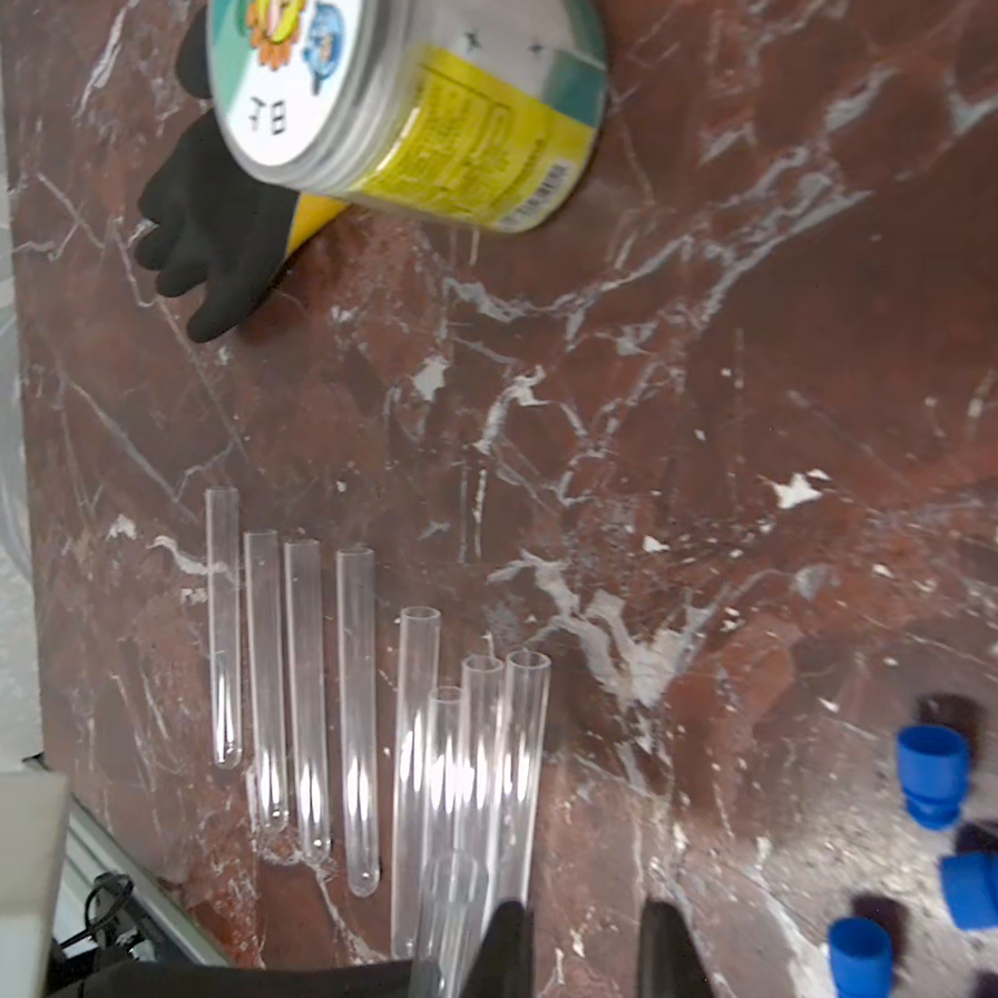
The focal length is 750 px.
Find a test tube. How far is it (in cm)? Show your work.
Location: (304, 553)
Endpoints: (302, 540), (313, 861)
Span in the image = √((313 - 302)² + (861 - 540)²) = 321 px
Real span ≈ 15.5 cm
Depth = focal length · real span / span in the image = 750 · 15.5 / 321 = 36.2 cm
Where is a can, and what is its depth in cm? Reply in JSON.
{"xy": [408, 51], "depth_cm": 18.1}
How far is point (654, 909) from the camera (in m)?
0.093
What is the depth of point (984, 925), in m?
0.171
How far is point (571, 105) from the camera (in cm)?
22.4
